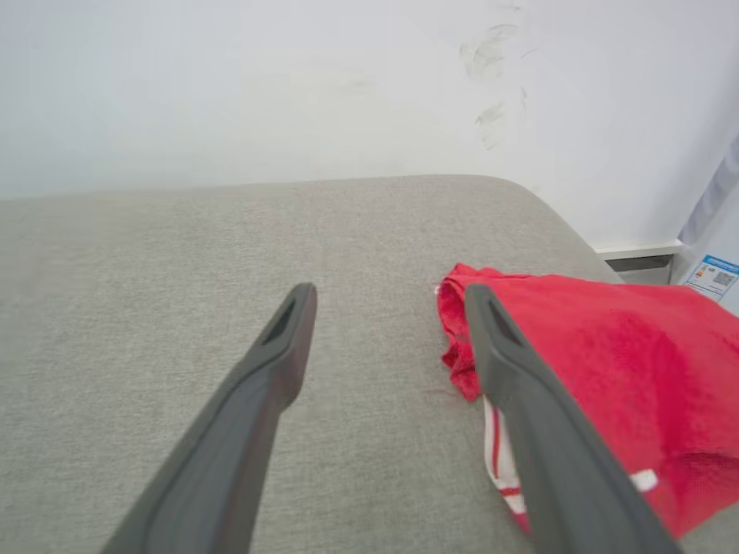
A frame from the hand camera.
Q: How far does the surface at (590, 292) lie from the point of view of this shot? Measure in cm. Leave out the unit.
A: 23.7
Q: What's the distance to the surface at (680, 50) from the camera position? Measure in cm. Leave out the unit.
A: 53.5
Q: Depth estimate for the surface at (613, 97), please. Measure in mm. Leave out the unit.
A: 572
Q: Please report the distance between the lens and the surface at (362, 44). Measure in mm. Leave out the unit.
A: 495
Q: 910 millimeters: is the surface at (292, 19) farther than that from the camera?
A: No.
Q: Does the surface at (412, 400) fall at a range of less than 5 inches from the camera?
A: No.
